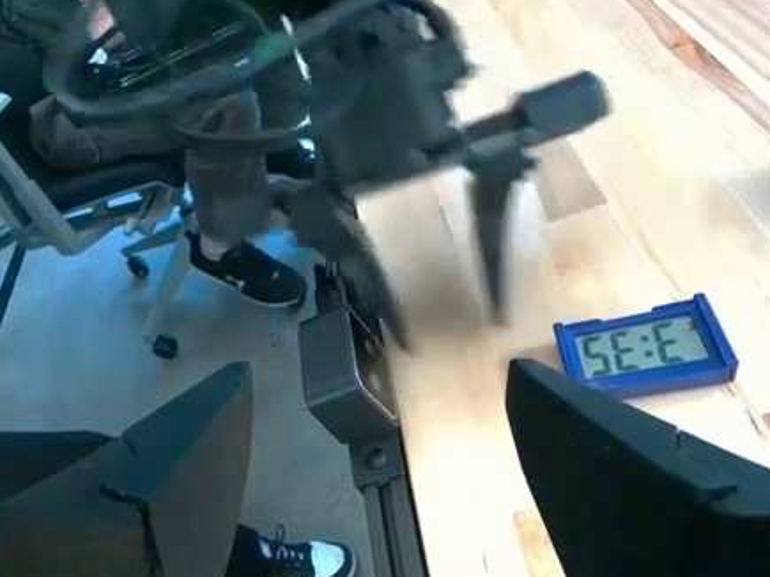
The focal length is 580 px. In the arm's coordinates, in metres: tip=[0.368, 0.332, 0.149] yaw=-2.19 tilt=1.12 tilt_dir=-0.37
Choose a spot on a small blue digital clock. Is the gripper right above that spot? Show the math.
Small blue digital clock: at (654, 353)
Where the gripper would land: (550, 567)
Gap right in the picture ~ 0.060 m
Gap up in the picture ~ 0.072 m
Picture right, in the arm's axes = (cos(yaw), sin(yaw)) = (cos(-2.19), sin(-2.19)) = (-0.580, -0.814)
Picture up, in the arm's axes = (-sin(yaw), cos(yaw)) = (0.814, -0.580)
Move = gap right * picture right + gap up * picture up = 0.060 * (-0.580, -0.814) + 0.072 * (0.814, -0.580) = (0.024, -0.091) m
New position = tip + move = (0.368, 0.332) + (0.024, -0.091) = (0.392, 0.241) m
Distance to move = sqrt(0.024**2 + (-0.091)**2) = 0.094 m
Lined up (within 0.02 m)? 0.094 >= 0.02, so no
